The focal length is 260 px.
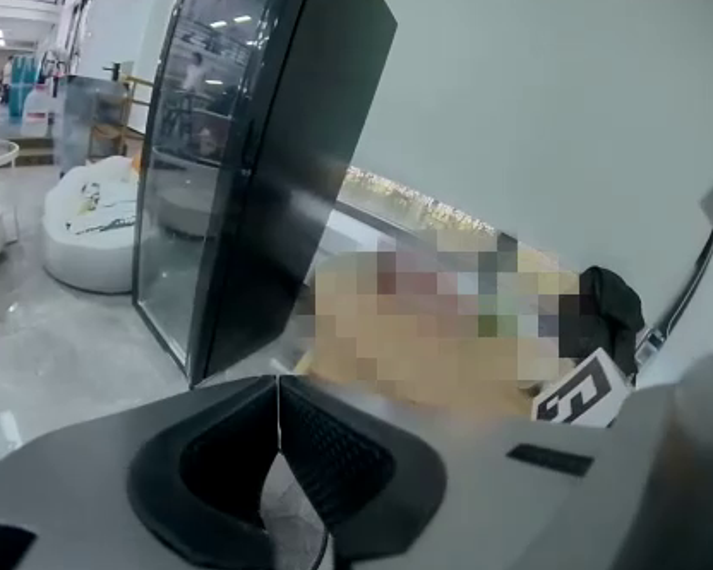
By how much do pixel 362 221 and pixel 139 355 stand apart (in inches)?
41.85

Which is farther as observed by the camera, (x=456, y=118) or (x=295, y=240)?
(x=456, y=118)

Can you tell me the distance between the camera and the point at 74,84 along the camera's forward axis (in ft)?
2.449

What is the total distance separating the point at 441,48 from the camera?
79.1cm

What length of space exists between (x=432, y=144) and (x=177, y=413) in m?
1.099

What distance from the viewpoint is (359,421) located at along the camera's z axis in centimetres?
7.9

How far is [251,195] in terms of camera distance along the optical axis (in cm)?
39.4

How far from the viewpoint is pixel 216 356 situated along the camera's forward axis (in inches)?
23.30

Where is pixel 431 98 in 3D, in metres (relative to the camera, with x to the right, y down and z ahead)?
(0.327, -0.695, 0.873)

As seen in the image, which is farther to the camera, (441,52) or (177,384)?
(441,52)

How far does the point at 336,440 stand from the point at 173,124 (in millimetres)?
590

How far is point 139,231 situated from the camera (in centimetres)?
51.3

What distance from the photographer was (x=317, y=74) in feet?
1.204

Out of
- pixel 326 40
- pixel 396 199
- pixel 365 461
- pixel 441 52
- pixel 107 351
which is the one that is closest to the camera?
pixel 365 461

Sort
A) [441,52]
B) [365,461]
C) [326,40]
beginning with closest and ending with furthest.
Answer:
[365,461], [326,40], [441,52]

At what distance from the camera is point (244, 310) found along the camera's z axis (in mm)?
581

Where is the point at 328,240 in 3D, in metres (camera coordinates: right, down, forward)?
(-0.107, -0.174, 1.008)

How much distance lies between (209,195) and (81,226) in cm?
74.8

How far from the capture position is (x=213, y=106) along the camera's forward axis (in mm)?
323

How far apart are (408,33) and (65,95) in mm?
2221

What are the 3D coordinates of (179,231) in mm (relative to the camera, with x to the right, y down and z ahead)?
(-362, -106, 442)

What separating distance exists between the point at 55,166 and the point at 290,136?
8.331ft

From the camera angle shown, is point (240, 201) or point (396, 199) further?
point (396, 199)
